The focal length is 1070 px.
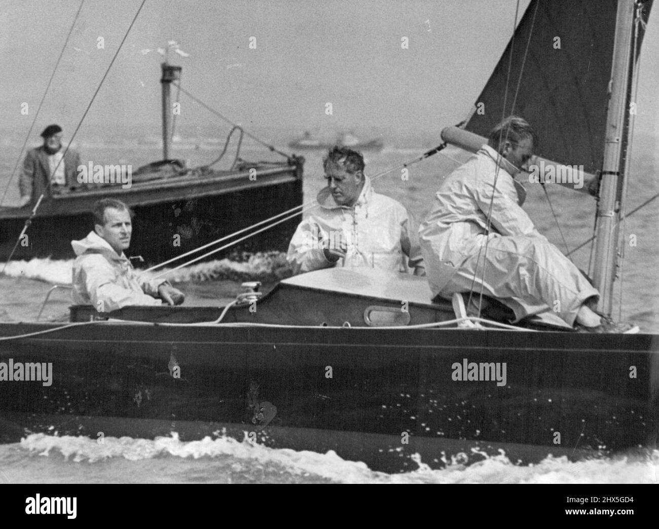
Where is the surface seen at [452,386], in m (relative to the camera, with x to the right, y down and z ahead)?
(0.53, 0.53, 4.67)

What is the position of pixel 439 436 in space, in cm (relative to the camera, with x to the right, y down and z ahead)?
(49, 76, 475)

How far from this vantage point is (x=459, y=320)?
15.1 feet

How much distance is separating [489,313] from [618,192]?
868 millimetres

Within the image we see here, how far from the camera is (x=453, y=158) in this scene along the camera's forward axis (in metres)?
5.66

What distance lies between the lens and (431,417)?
4734 millimetres

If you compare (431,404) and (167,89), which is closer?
(431,404)

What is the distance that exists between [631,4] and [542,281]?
1.42 m

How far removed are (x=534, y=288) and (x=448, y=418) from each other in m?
0.71

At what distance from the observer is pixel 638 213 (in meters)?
5.26

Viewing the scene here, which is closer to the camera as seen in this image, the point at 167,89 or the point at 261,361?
the point at 261,361

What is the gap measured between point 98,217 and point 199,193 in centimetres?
60

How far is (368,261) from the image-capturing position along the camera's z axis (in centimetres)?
529

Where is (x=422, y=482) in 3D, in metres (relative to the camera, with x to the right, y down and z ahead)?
(0.42, 0.99, 4.87)

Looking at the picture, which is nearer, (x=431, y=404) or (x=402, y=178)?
(x=431, y=404)

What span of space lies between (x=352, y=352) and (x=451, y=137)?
132 cm

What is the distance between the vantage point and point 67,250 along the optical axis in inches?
222

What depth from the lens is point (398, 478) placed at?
489 cm

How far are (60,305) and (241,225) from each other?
3.39 ft

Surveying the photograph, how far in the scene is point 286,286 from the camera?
489 cm

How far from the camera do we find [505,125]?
4.82 m
